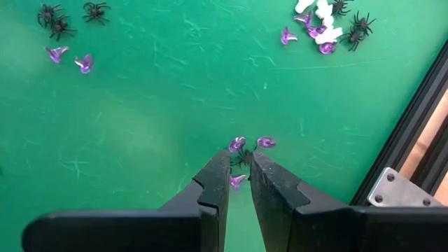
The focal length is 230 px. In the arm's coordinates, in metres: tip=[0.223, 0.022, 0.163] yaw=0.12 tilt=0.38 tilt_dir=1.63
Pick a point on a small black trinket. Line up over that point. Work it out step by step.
Small black trinket: pixel (243, 157)
Going straight down, the gripper lands at: (226, 143)
Gap right in the picture ~ 0.020 m
Gap up in the picture ~ -0.018 m
Picture right, in the arm's axes = (cos(yaw), sin(yaw)) = (cos(0.12), sin(0.12)) = (0.993, 0.120)
Picture up, in the arm's axes = (-sin(yaw), cos(yaw)) = (-0.120, 0.993)
Move = gap right * picture right + gap up * picture up = 0.020 * (0.993, 0.120) + (-0.018) * (-0.120, 0.993) = (0.022, -0.015) m
New position = tip + move = (0.223, 0.022) + (0.022, -0.015) = (0.245, 0.007) m
Distance to move = sqrt(0.022**2 + (-0.015)**2) = 0.027 m
Lined up already (within 0.02 m)? 0.027 >= 0.02, so no
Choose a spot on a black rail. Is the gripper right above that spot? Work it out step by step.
Black rail: pixel (413, 133)
Going straight down, the gripper lands at: (226, 143)
Gap right in the picture ~ 0.242 m
Gap up in the picture ~ 0.014 m
Picture right, in the arm's axes = (cos(yaw), sin(yaw)) = (cos(0.12), sin(0.12)) = (0.993, 0.120)
Picture up, in the arm's axes = (-sin(yaw), cos(yaw)) = (-0.120, 0.993)
Move = gap right * picture right + gap up * picture up = 0.242 * (0.993, 0.120) + 0.014 * (-0.120, 0.993) = (0.239, 0.043) m
New position = tip + move = (0.223, 0.022) + (0.239, 0.043) = (0.462, 0.065) m
Distance to move = sqrt(0.239**2 + 0.043**2) = 0.243 m
Lined up (within 0.02 m)? 0.243 >= 0.02, so no
